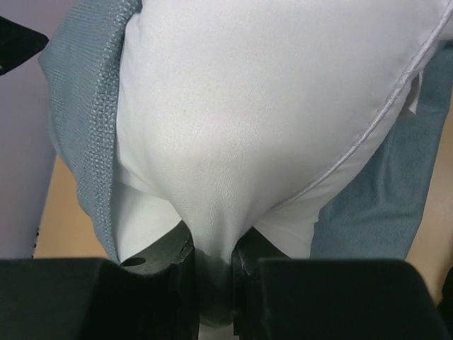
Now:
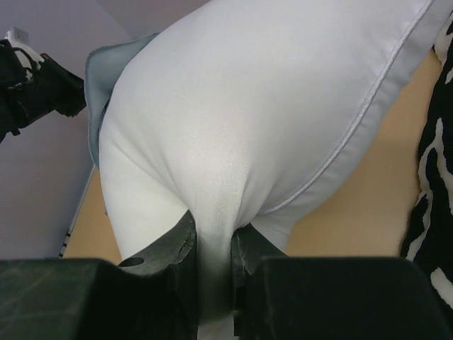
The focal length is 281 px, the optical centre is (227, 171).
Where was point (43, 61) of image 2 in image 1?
out of view
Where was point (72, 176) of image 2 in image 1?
[34, 165]
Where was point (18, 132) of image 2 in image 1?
out of view
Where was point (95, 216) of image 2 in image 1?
[61, 211]
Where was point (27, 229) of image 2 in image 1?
out of view
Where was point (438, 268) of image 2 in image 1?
out of view
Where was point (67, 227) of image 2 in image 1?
[37, 224]
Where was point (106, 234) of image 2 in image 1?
[73, 232]
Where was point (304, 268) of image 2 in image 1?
on the gripper
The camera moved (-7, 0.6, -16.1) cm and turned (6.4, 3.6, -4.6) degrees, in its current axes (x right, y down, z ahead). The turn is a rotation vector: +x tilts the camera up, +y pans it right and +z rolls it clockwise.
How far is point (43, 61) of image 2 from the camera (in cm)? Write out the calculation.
Match in image 1: out of view, so can't triangulate
Depth ≈ 47.2 cm
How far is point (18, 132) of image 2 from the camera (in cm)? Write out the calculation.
Match in image 1: out of view, so can't triangulate
Depth ≈ 41.9 cm
